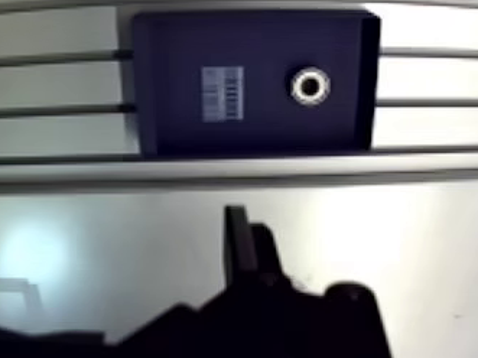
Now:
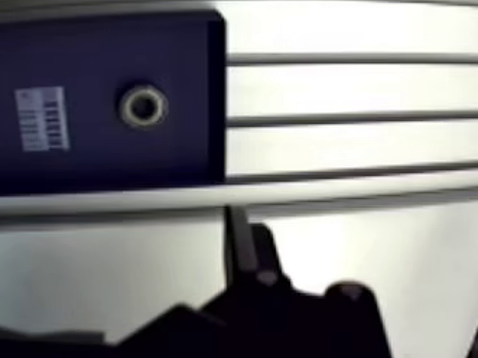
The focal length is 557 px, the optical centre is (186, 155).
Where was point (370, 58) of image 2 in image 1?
out of view
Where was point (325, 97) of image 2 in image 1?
[444, 84]
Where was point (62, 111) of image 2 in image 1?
[240, 87]
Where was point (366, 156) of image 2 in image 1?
[471, 134]
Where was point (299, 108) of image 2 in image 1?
[424, 93]
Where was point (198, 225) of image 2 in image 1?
[340, 189]
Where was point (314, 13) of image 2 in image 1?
[439, 17]
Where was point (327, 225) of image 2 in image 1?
[439, 192]
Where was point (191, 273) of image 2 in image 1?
[329, 231]
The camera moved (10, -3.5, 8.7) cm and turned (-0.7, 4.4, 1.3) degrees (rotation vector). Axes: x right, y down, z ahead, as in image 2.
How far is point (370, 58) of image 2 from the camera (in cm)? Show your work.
Same point in image 1: out of view, so can't triangulate
Estimated depth ≈ 41.3 cm
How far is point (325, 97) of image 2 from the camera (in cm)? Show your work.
Same point in image 1: (444, 84)
Lens distortion: too large to triangulate
Estimated depth ≈ 42.0 cm
